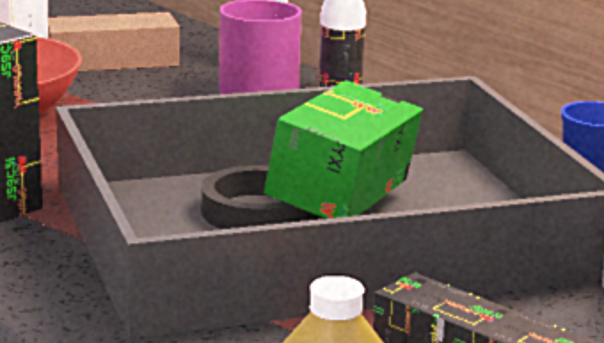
I'd like the distance from the camera to point x=430, y=107. In centimeters, please. Return JSON.
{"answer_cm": 147}
Guess how far point x=503, y=251 is from the lens. In centimeters, please. Return JSON.
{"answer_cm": 120}
How far is point x=430, y=107 to the mug at x=260, y=47, in centimeters? Return JSON.
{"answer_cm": 20}
depth of the bottle at x=341, y=29
In centimeters, please. Return JSON.
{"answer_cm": 157}
Distance of the mug at x=260, y=47 from the lens, in centimeters? Return JSON.
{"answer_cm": 156}
